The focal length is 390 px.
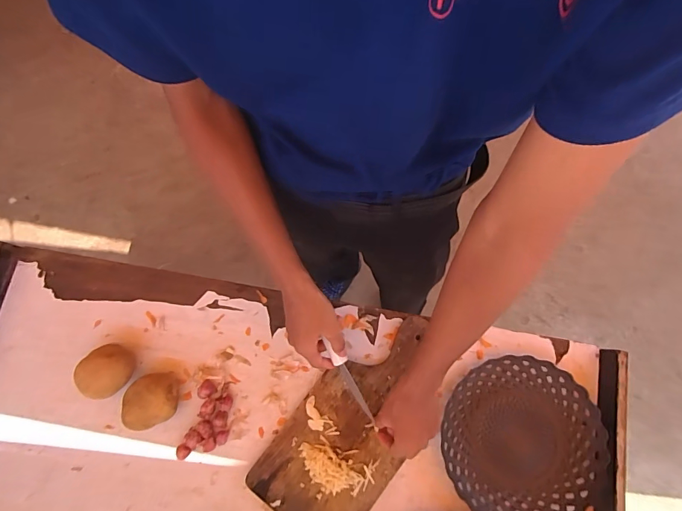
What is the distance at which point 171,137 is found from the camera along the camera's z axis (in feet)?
4.99

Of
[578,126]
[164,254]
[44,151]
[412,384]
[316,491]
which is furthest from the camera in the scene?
[44,151]

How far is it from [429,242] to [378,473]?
341 mm

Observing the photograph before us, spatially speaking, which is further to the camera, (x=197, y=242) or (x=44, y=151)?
(x=44, y=151)

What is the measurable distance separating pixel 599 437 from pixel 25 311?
2.970ft

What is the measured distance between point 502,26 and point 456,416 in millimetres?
530

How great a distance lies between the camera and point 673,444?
128.1 cm

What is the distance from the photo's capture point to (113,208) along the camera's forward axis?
153.7 cm

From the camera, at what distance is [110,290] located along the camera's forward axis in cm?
63.0

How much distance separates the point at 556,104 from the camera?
0.694ft

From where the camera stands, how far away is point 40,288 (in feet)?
2.08

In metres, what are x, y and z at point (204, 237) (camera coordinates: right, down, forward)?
(-0.497, -0.065, 1.424)

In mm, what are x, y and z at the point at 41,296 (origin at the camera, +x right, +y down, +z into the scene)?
(-483, 66, 631)

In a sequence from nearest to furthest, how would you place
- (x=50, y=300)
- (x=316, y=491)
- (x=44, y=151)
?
1. (x=316, y=491)
2. (x=50, y=300)
3. (x=44, y=151)

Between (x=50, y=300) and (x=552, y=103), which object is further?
(x=50, y=300)

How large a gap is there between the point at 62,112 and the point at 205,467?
1.70m

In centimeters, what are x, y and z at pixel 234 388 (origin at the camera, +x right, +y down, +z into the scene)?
(-16.2, 20.3, 59.8)

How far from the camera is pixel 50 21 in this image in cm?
172.1

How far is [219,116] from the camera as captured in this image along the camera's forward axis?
1.317 feet

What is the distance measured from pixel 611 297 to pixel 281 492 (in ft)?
4.60

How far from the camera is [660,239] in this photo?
1.48m

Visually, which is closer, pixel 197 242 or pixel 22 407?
pixel 22 407

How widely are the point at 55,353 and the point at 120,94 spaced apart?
4.129 feet
